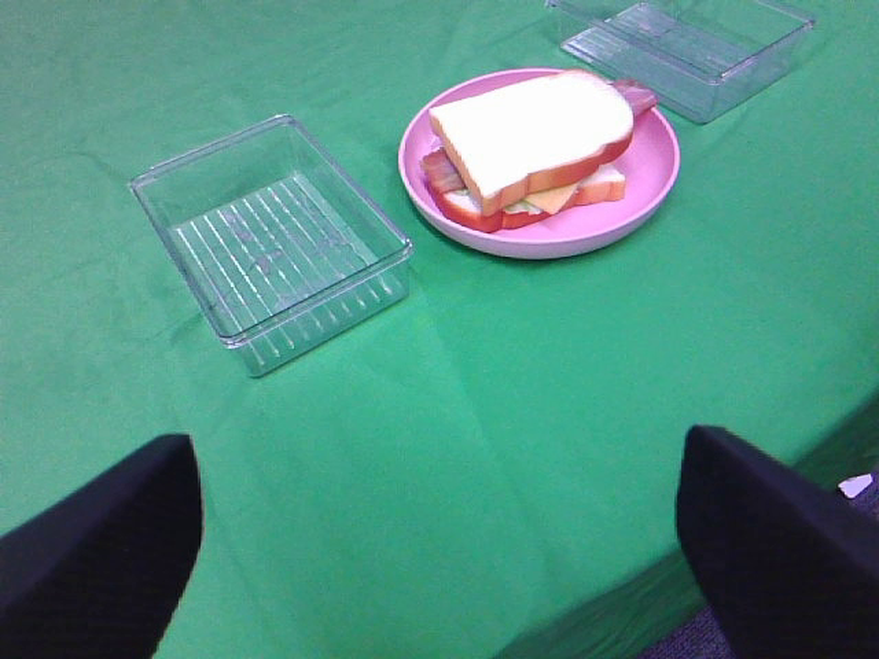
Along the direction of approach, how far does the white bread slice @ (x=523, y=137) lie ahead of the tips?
40.3cm.
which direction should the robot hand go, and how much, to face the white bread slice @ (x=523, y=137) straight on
6.9cm right, 0.7cm up.
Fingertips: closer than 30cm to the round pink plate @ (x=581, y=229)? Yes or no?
No.
